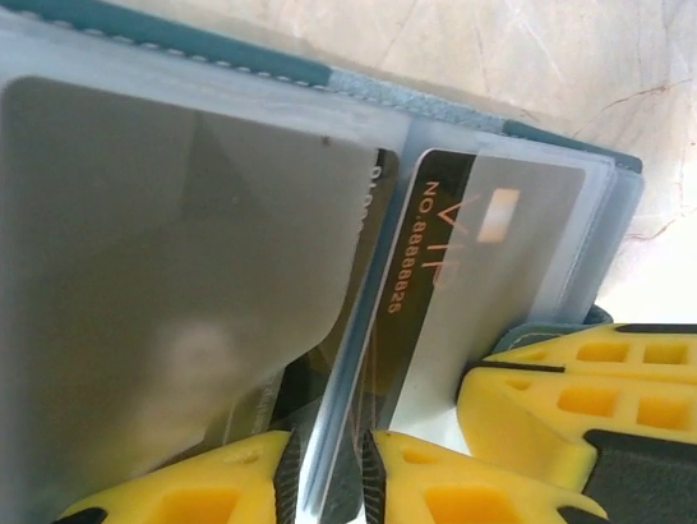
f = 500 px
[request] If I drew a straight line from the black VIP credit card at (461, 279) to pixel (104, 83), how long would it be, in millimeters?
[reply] 71
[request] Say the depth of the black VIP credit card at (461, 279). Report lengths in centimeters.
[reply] 9.8
